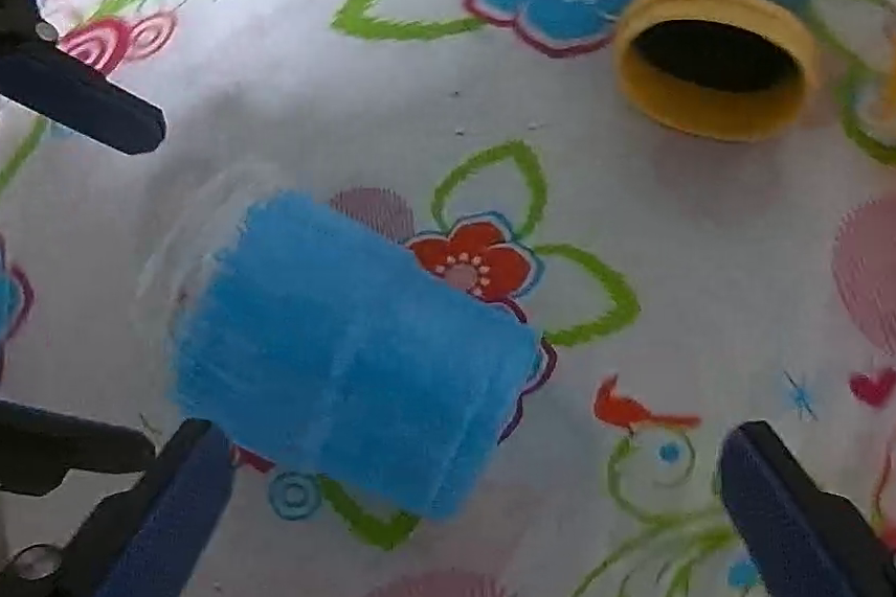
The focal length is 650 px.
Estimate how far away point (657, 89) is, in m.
0.217
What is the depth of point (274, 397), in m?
0.128
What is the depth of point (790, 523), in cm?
8.3
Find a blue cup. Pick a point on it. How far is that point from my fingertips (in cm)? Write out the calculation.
Where the fingertips would meet: pixel (482, 426), depth ≈ 12.9 cm
Blue cup: pixel (355, 360), depth ≈ 12.7 cm
Forward = object depth - fingertip depth = 12.7 - 12.9 = -0.2 cm
Right of the fingertips ≈ -2.6 cm
Down from the fingertips ≈ -1.4 cm
Straight-line distance = √(forward² + right² + down²) = √((-0.2)² + (-2.6)² + (-1.4)²) = 3.0 cm
